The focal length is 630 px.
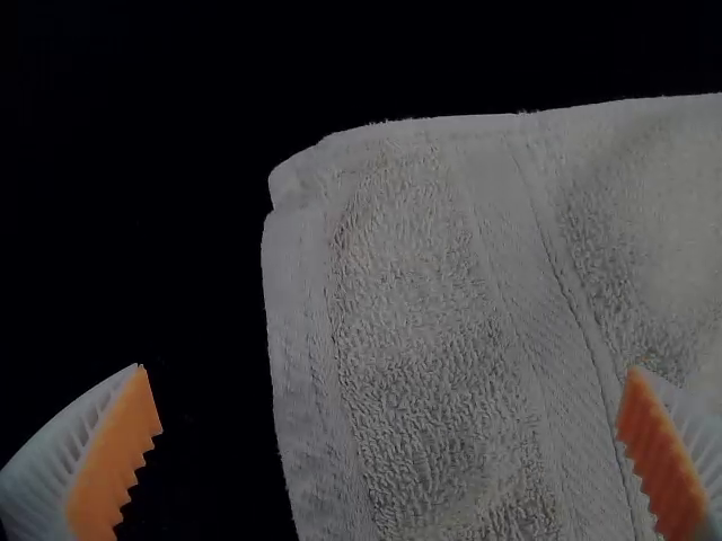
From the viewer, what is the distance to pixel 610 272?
167mm

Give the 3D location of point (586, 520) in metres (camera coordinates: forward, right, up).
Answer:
(0.141, 0.049, -0.061)

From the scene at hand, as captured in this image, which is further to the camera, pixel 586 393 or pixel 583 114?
pixel 583 114

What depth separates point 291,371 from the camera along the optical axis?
0.158m

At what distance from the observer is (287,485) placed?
0.147 metres

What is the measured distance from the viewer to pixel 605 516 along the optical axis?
141 mm

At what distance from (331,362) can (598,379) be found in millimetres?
70

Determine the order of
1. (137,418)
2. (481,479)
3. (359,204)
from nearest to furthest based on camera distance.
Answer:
(137,418) < (481,479) < (359,204)

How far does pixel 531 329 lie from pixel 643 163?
0.229ft

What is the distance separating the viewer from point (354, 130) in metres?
0.183

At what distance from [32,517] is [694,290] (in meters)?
0.175

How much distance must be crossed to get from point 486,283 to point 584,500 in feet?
0.212

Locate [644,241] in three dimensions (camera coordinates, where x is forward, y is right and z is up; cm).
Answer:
(17.0, 7.4, 1.2)

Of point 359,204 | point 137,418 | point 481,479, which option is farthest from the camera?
point 359,204

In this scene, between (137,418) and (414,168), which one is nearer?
(137,418)

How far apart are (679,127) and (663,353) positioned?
3.26 inches

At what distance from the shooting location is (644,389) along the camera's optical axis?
0.363 feet

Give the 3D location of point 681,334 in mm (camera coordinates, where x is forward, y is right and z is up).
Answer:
(159, 82, -15)

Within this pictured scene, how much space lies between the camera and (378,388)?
155mm

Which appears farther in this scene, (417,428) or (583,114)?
(583,114)

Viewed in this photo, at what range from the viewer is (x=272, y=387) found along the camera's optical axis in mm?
158

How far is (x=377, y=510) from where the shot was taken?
0.144 metres

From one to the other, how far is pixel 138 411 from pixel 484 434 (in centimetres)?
8.4
